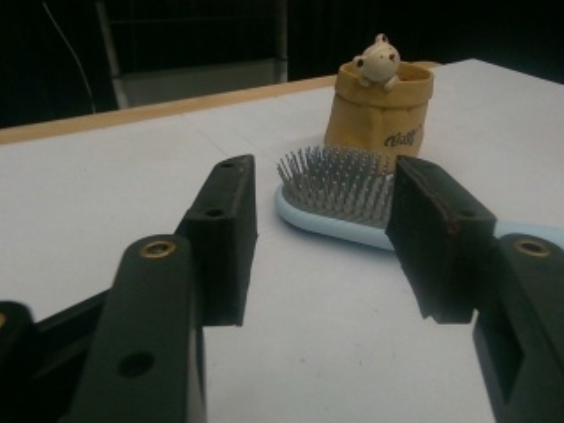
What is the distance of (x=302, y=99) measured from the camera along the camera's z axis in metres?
0.475

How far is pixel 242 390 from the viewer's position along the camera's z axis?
164 mm

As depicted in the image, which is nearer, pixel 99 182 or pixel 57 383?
pixel 57 383

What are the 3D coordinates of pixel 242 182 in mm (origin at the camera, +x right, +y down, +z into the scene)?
(-10, -7, 98)

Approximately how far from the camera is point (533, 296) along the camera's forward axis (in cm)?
5.9

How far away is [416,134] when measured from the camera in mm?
306

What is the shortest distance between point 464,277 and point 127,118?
444 mm

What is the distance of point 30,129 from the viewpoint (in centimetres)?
42.9

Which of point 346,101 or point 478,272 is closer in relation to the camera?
point 478,272

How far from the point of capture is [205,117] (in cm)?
42.3

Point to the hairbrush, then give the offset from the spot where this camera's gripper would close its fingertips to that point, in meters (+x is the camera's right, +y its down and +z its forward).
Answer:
(346, 187), offset (0.028, -0.010, 0.125)

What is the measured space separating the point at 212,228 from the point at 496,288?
0.058 metres

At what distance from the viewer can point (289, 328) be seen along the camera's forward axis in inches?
7.51

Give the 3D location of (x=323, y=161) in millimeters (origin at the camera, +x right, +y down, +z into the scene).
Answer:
(27, -32, 247)

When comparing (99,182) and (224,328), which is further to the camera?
(99,182)

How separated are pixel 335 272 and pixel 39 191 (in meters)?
0.227

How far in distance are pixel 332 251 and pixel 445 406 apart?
0.351 feet

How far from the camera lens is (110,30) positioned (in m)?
1.466
